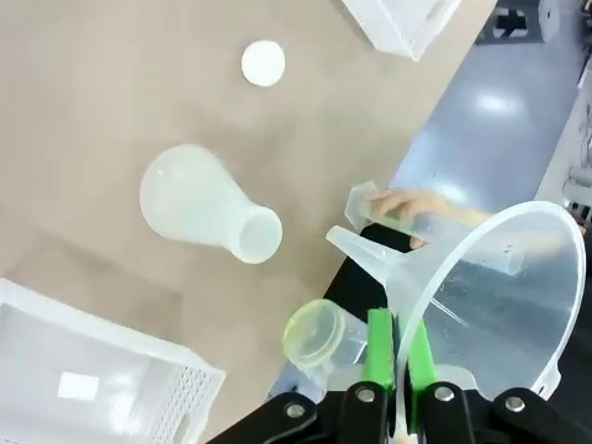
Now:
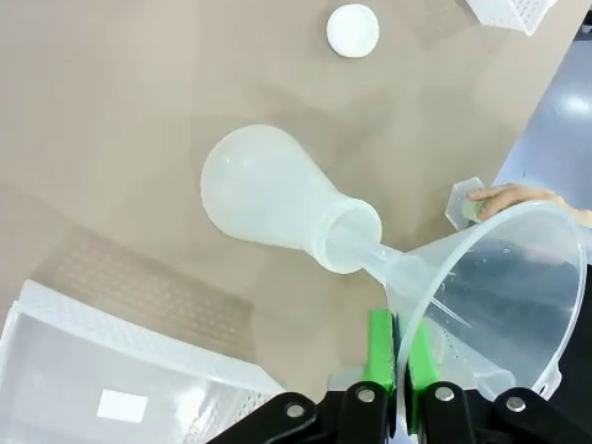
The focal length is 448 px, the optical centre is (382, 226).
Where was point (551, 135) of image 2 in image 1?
[461, 134]
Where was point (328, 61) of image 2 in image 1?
[243, 88]
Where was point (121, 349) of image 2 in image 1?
[82, 332]
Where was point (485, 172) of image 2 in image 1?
[380, 176]
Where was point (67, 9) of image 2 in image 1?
[32, 50]
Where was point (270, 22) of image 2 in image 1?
[195, 59]
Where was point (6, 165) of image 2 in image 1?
out of view
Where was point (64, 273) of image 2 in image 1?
[30, 271]
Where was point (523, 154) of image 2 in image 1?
[433, 153]
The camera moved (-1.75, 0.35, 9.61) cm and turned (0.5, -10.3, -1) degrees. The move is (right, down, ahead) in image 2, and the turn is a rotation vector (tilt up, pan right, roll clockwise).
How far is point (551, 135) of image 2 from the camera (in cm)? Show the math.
Same point in image 1: (461, 134)
Lens distortion: too large to triangulate
Depth: about 210.2 cm
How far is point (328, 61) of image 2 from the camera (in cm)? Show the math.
Same point in image 1: (243, 88)
Lens distortion: too large to triangulate
Depth: about 40.9 cm
